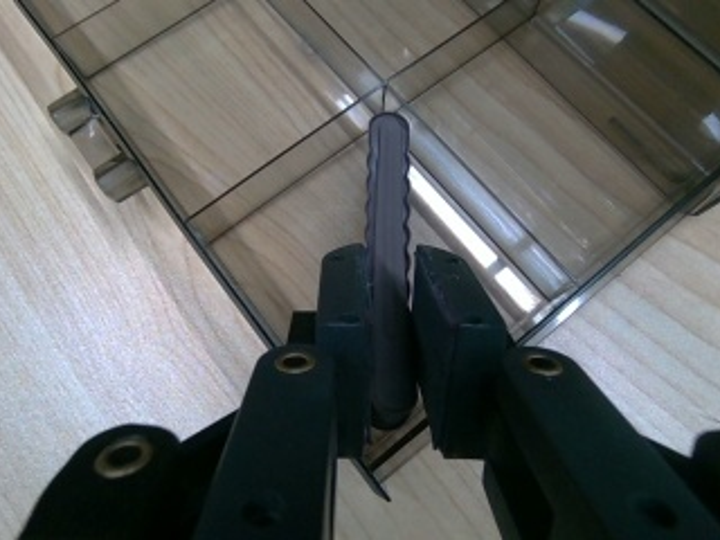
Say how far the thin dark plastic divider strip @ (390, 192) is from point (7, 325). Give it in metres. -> 0.110
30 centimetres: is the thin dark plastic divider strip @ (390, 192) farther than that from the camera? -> no
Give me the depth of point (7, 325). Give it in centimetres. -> 13.0
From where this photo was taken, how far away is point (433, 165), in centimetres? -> 14.8
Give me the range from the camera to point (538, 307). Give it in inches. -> 5.3
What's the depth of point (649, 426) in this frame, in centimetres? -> 12.7
